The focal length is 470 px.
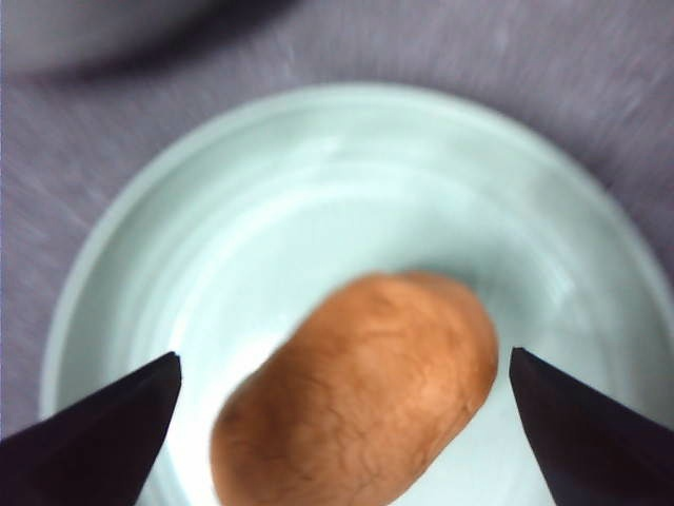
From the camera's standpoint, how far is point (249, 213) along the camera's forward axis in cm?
17.1

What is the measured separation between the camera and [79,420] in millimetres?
85

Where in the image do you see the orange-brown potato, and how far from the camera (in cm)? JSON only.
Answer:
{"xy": [359, 395], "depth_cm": 11.3}

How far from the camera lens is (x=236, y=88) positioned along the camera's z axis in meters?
0.19

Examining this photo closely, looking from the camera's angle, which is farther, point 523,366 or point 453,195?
point 453,195

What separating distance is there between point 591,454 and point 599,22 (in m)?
0.15

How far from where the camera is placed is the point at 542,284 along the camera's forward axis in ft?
0.52

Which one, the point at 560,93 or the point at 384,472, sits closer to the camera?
the point at 384,472

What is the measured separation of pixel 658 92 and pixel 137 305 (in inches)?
7.75

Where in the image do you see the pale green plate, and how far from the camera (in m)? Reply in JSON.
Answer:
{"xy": [316, 170], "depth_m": 0.168}

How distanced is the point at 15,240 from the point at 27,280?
0.059 ft

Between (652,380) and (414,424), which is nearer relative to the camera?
(414,424)

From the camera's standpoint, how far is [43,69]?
16.5 cm

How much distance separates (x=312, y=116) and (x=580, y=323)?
4.33 inches

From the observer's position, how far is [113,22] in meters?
0.15

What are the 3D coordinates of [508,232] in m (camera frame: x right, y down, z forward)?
(0.054, -0.006, 0.159)

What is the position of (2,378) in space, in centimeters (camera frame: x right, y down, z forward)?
(-13.9, 5.2, 19.3)

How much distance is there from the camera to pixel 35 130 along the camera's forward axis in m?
0.20

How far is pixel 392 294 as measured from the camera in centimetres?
12.0
